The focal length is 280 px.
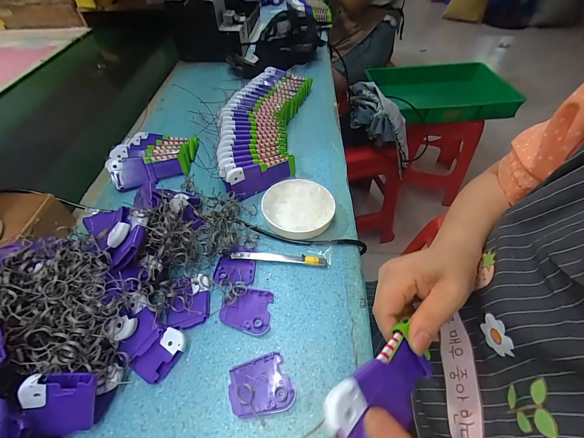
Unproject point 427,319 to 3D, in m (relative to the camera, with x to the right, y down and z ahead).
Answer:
(0.110, 0.081, 0.226)

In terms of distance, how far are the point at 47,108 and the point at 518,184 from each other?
5.478 ft

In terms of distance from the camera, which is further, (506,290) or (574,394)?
(506,290)

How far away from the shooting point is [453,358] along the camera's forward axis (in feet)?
0.898

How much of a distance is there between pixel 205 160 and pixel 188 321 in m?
0.289

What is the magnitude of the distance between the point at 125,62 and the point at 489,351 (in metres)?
1.312

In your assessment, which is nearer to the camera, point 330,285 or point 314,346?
point 314,346

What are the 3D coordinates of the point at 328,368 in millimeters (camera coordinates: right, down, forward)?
(39, 160, 297)

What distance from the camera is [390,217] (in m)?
1.118

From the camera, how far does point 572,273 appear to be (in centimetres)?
18.3

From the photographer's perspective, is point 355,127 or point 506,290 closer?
point 506,290

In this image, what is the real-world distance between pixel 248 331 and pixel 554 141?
14.26 inches

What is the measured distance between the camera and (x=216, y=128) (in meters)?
0.513

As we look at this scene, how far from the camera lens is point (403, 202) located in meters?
1.358

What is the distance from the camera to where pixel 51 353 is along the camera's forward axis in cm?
24.4

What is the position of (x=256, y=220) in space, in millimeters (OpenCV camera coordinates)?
(-54, 2, 423)

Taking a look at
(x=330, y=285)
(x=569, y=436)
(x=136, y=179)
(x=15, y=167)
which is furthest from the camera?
(x=15, y=167)

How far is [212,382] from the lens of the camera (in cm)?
28.9

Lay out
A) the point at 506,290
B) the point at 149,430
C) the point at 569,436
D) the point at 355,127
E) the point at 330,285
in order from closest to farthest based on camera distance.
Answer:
the point at 569,436 → the point at 506,290 → the point at 149,430 → the point at 330,285 → the point at 355,127

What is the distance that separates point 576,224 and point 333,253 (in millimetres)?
238

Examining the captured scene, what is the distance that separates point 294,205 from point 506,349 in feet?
0.955

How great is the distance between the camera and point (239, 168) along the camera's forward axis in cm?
42.1

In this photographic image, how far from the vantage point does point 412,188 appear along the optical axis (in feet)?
4.345
